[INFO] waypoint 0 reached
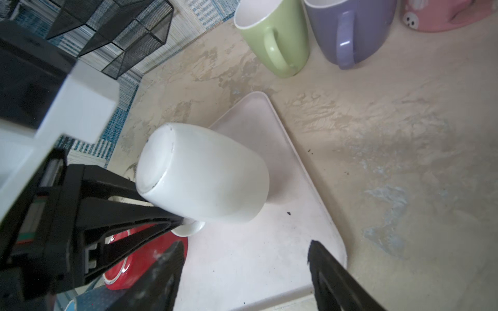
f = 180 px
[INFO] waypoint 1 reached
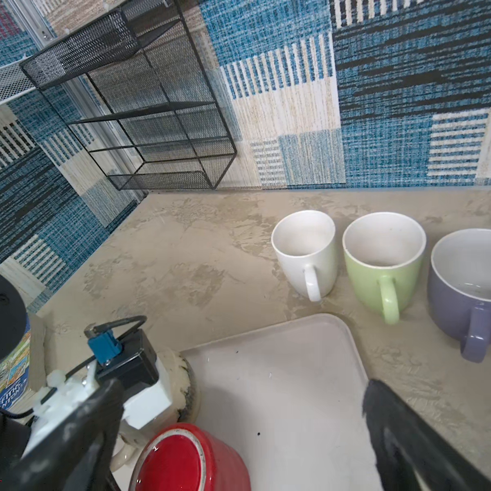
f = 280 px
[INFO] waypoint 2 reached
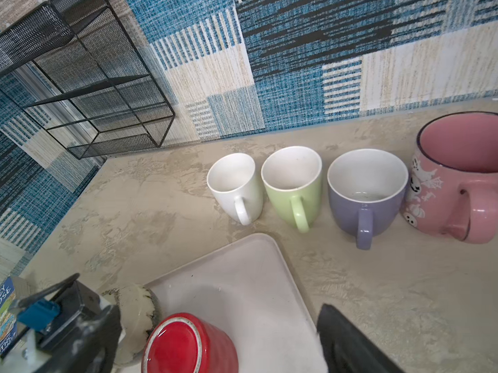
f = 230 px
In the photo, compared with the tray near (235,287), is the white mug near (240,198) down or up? up
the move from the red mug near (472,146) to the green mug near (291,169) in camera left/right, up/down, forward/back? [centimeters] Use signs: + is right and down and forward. (-17.8, 1.5, 9.9)
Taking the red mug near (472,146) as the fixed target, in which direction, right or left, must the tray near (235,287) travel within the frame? right
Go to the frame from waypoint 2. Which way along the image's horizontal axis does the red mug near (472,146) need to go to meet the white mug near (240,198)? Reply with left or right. left
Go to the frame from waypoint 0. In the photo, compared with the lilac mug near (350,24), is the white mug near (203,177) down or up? down
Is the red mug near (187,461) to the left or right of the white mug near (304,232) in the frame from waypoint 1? left
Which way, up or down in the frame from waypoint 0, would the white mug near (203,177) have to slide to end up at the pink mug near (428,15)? up
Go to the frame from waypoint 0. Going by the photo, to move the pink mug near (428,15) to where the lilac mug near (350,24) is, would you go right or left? left
